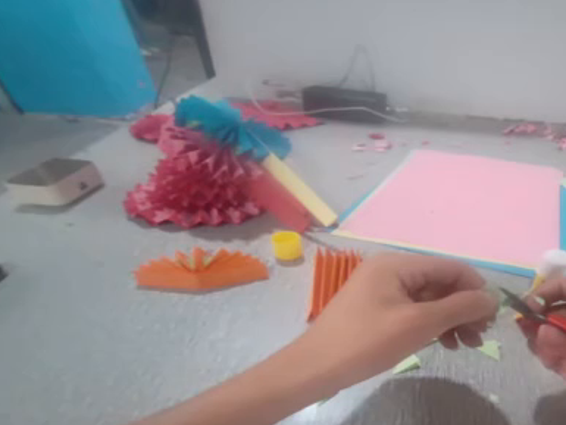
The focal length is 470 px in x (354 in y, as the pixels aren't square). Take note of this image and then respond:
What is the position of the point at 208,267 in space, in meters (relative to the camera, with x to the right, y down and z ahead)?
(-0.060, 0.063, 0.441)

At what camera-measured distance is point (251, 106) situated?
90.8 cm

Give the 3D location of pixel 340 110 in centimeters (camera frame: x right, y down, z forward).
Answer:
(10.0, -22.7, 85.9)

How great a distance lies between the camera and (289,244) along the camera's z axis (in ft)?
1.492

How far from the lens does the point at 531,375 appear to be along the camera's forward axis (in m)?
0.280

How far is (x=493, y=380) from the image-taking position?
28.3 cm

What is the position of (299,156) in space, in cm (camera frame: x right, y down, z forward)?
(2.6, -10.2, 70.8)

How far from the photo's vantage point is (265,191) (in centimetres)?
52.5

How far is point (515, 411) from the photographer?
25.6cm

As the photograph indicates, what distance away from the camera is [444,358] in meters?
0.310

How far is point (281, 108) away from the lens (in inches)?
36.20

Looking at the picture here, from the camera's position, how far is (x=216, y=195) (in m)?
0.540
